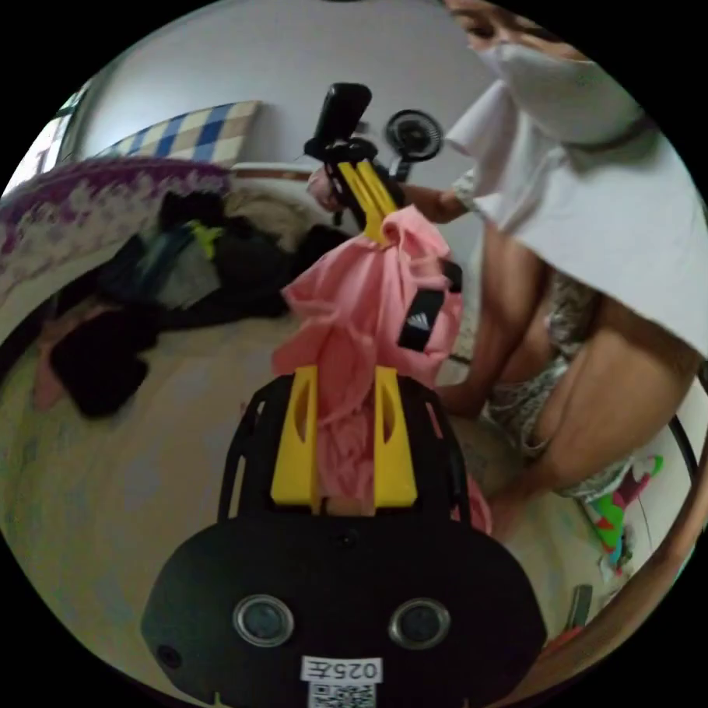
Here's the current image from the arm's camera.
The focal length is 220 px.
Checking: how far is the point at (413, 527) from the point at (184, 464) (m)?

~0.420 metres

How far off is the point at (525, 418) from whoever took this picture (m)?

~0.366 metres

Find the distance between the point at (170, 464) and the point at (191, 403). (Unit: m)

~0.151 metres

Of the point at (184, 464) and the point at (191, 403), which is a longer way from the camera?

The point at (191, 403)

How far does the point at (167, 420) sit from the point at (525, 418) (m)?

~0.745 metres

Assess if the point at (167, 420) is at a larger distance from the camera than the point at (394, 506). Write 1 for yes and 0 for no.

1

